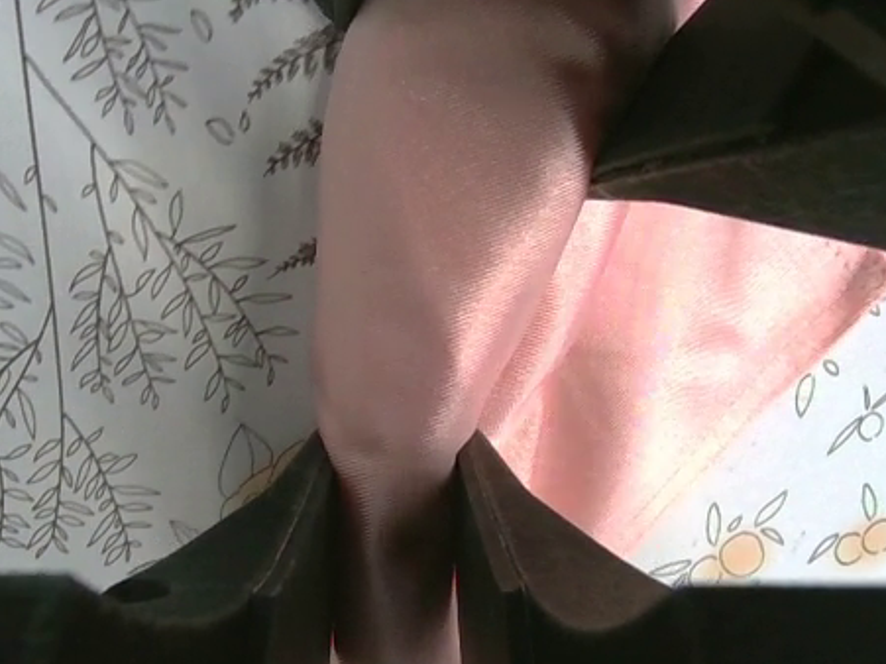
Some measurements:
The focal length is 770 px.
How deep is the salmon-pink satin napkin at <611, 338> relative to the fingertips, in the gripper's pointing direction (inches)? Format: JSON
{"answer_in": 0.7}
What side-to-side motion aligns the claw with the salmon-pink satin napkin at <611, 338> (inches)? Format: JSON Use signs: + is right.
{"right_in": 1.7}
